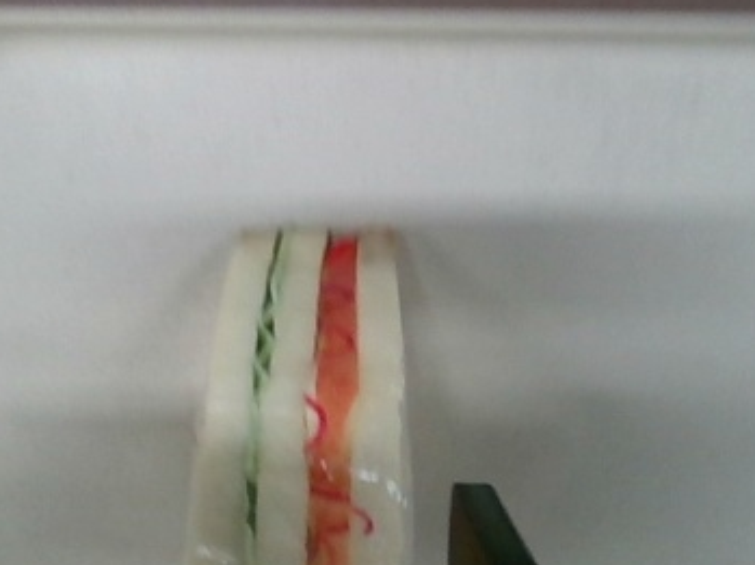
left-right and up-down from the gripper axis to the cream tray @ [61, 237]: Left: 5.1 cm and up: 3.3 cm.
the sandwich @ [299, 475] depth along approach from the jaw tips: 1.7 cm.
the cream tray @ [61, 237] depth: 25.6 cm.
